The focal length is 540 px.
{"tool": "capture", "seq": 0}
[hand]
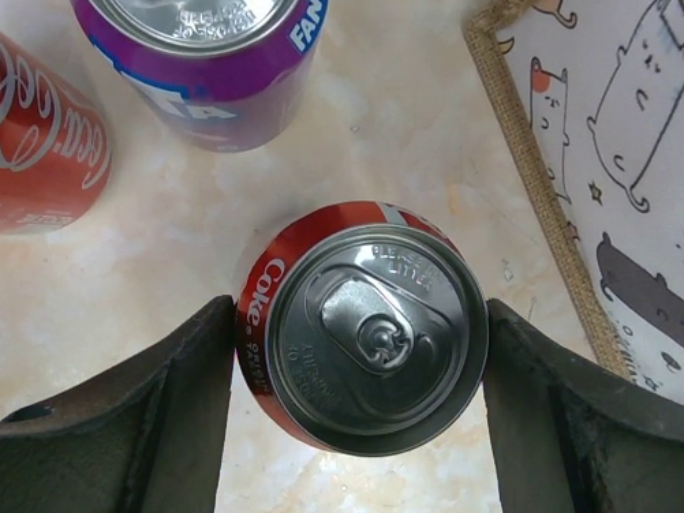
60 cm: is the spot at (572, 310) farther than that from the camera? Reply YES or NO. NO
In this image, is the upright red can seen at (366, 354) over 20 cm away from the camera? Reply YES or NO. NO
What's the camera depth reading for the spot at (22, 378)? 23 cm, roughly.
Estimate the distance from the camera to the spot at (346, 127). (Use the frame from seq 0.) 24 cm.
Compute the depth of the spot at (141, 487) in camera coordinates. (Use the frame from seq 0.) 8 cm from the camera.
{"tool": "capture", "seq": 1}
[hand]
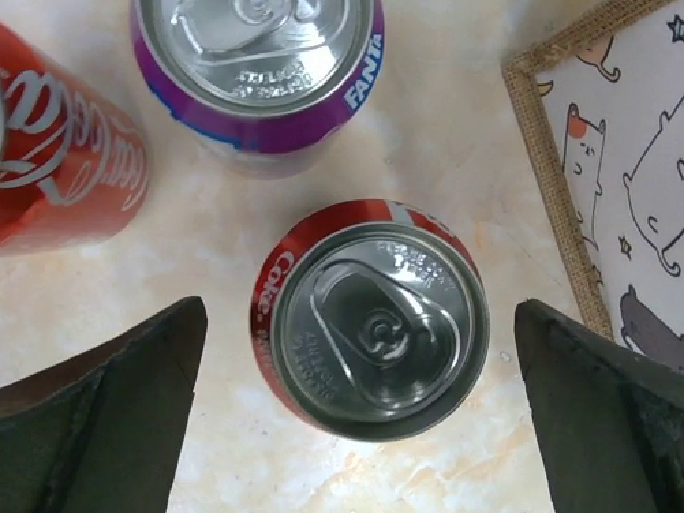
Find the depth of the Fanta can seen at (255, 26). The camera is 12 cm from the Fanta can seen at (255, 26).
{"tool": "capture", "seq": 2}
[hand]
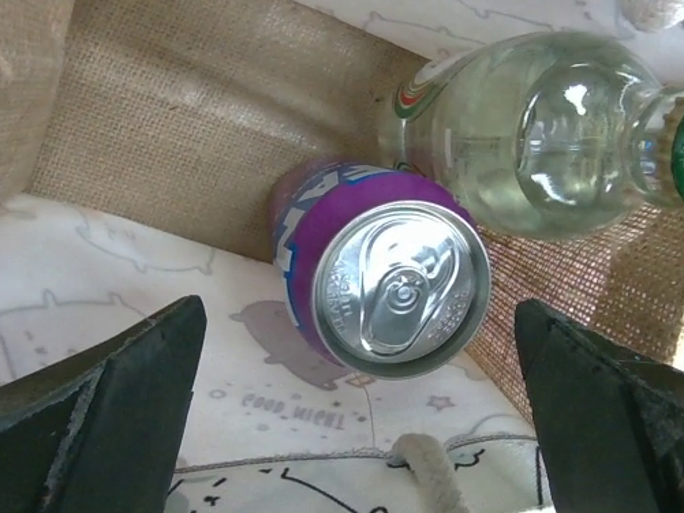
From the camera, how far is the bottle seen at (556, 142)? That's 14 cm.
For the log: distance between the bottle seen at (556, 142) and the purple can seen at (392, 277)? Looks like 6 cm.
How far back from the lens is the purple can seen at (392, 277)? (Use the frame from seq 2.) I'd say 15 cm.
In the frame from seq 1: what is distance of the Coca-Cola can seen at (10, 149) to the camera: The camera is 12 cm from the Coca-Cola can seen at (10, 149).
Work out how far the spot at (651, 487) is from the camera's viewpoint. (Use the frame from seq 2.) That's 8 cm.
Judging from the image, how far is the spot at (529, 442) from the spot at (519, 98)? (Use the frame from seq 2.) Just about 10 cm.
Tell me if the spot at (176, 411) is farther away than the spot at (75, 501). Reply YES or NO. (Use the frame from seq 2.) YES
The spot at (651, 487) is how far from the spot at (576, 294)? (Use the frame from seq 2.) Straight line: 9 cm.
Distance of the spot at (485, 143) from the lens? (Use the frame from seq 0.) 25 cm from the camera.
